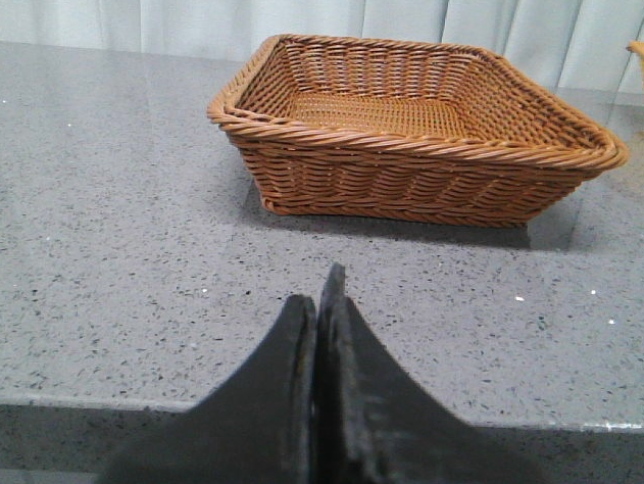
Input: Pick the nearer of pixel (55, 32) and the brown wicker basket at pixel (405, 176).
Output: The nearer one is the brown wicker basket at pixel (405, 176).
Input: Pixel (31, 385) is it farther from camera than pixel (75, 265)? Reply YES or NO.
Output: NO
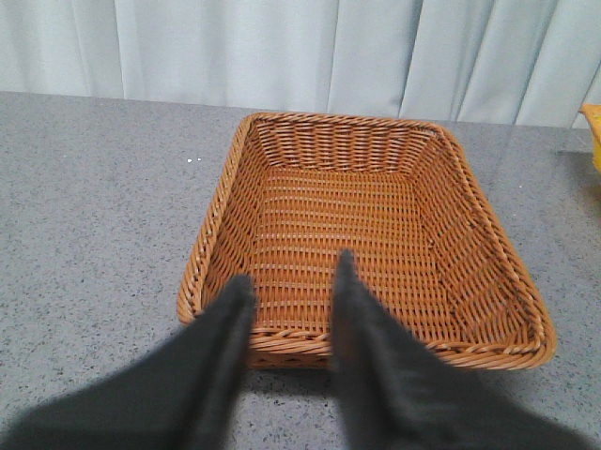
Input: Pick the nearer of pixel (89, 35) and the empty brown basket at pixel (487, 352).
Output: The nearer one is the empty brown basket at pixel (487, 352).
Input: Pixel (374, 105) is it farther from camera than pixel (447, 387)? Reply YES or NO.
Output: YES
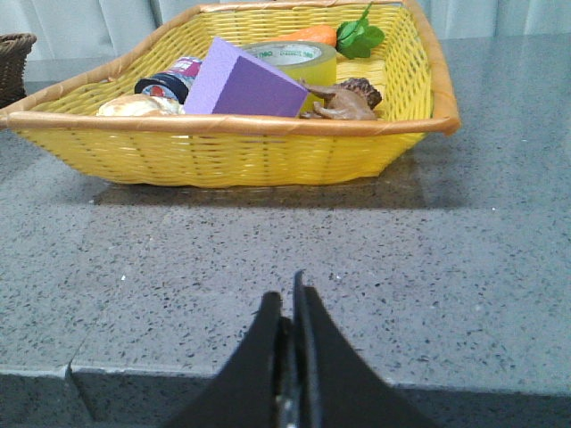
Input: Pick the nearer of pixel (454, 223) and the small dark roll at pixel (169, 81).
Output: The nearer one is pixel (454, 223).
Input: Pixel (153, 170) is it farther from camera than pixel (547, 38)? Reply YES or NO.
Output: NO
